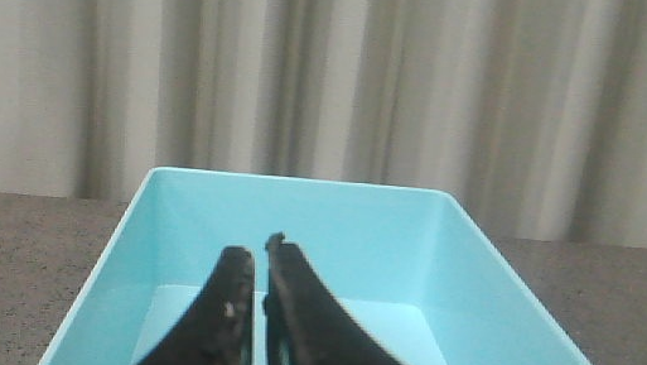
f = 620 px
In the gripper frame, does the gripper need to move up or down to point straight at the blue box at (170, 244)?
down
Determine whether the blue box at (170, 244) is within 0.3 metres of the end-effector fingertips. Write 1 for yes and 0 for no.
0
